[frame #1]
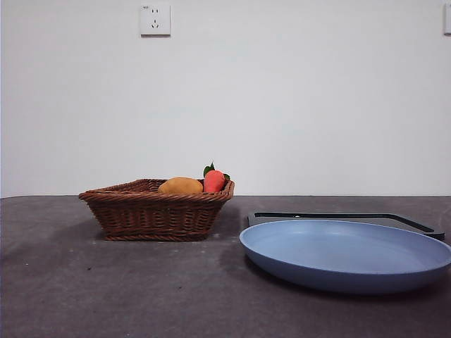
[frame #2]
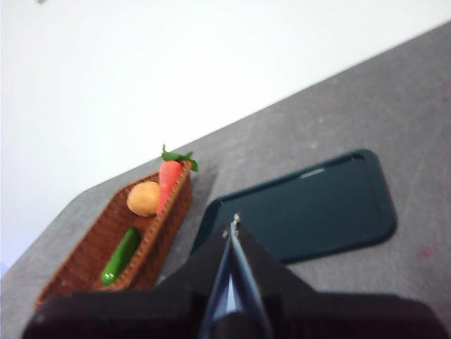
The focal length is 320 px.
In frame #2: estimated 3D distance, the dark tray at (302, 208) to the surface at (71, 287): 37.4cm
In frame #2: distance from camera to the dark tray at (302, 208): 41.1cm
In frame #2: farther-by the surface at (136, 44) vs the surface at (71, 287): 25.5cm
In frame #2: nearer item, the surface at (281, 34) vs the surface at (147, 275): The surface at (147, 275)
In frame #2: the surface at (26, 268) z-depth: 77.6cm
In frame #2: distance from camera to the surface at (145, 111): 84.7cm
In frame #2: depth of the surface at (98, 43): 76.5cm
